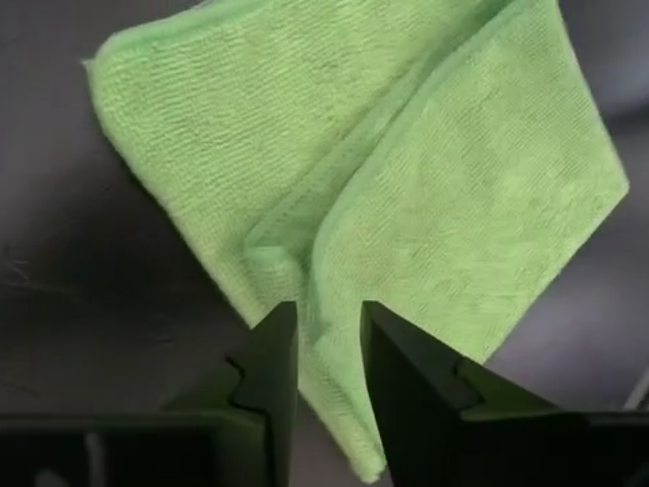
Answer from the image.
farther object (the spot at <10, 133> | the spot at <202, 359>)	The spot at <202, 359>.
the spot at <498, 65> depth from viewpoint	20.2 cm.
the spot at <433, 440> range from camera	6.7 cm.
